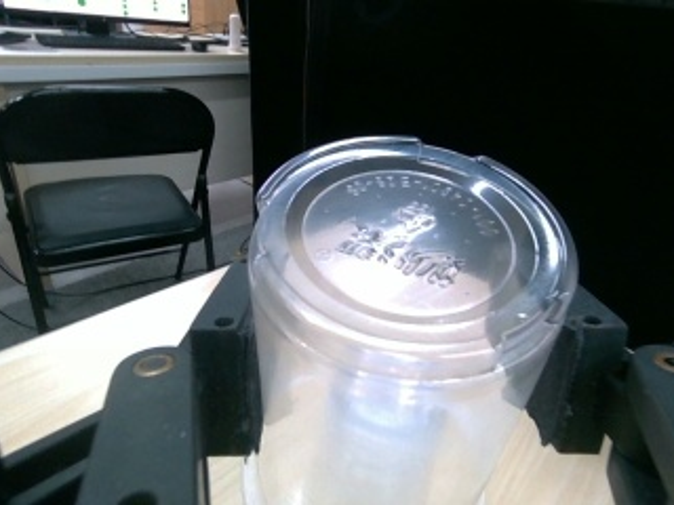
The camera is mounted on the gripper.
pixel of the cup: column 403, row 316
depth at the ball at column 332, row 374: Not visible
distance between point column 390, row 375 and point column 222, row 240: 2.014 meters
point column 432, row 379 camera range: 0.065 meters
